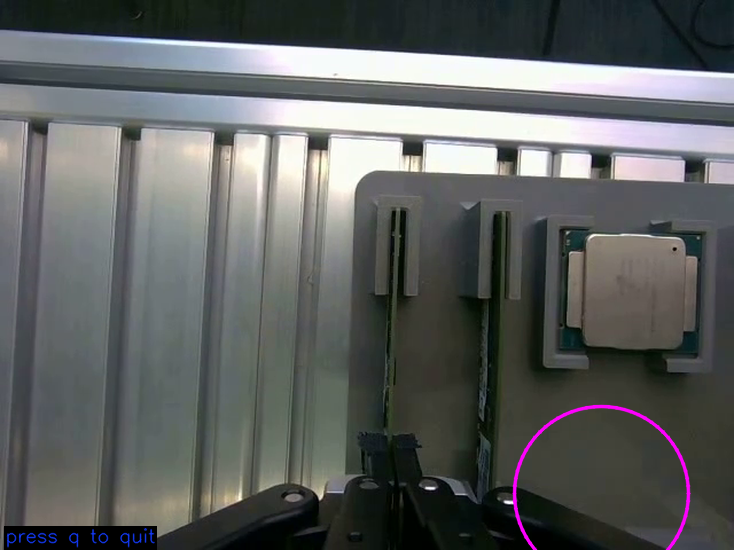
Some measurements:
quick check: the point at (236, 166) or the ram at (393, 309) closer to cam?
the ram at (393, 309)

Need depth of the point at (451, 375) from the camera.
7 inches

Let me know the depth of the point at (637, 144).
7 inches

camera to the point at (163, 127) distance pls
8 inches

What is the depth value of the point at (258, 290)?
7 inches

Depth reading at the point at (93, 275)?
7 inches

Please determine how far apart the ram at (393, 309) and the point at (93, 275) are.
5 inches

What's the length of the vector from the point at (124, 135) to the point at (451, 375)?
7 inches

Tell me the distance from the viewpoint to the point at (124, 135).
8 inches

